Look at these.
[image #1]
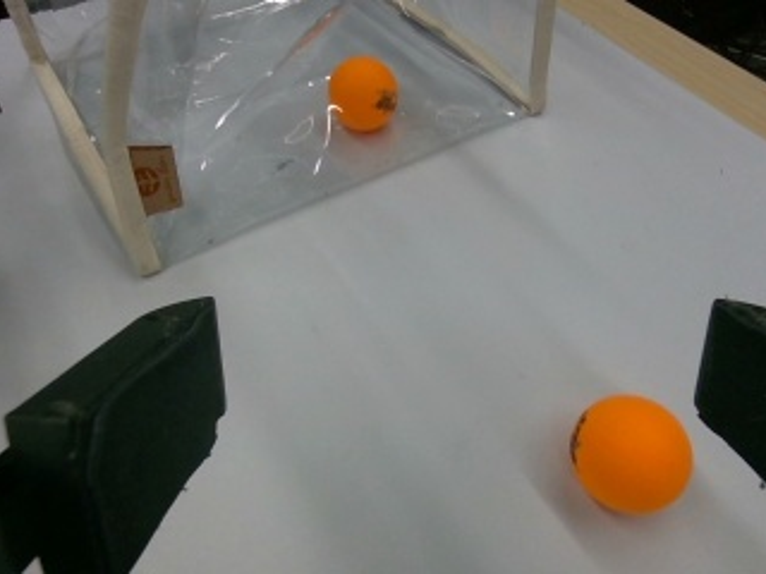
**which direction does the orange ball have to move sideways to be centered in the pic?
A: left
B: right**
A: left

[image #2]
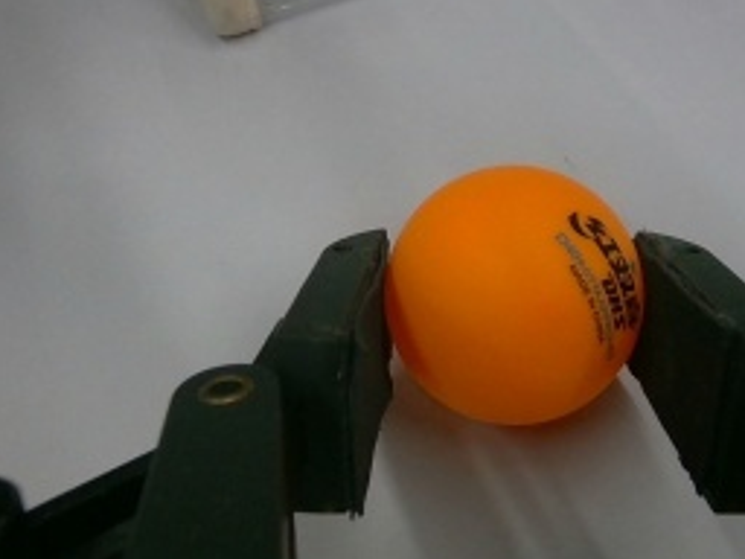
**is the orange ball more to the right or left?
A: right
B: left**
A: right

